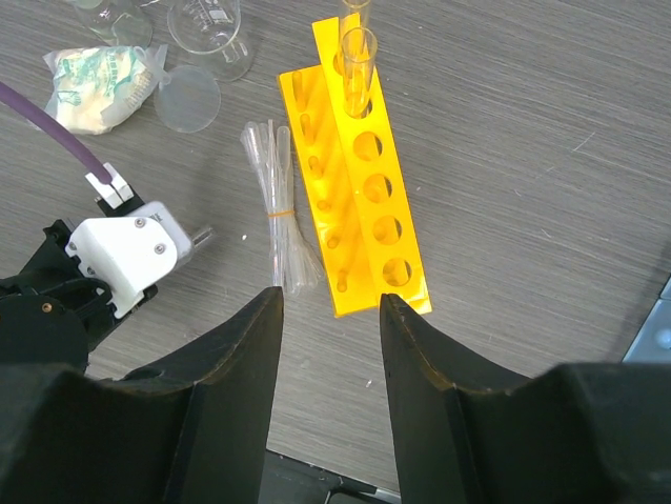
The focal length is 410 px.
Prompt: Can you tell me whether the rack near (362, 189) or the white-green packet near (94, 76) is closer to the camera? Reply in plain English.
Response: In the depth comparison of the rack near (362, 189) and the white-green packet near (94, 76), the closer one is the rack.

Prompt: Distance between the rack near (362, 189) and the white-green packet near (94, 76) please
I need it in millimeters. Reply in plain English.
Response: The rack near (362, 189) and the white-green packet near (94, 76) sit about 268 mm from each other.

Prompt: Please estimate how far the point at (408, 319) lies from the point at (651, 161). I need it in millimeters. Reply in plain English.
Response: A straight line from the point at (408, 319) to the point at (651, 161) would be 412 mm long.

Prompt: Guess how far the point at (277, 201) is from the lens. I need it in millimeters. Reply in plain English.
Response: The point at (277, 201) lies at roughly 368 mm from the camera.

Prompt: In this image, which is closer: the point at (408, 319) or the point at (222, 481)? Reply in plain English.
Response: For the point at (408, 319) versus the point at (222, 481), closer to the camera is the point at (222, 481).

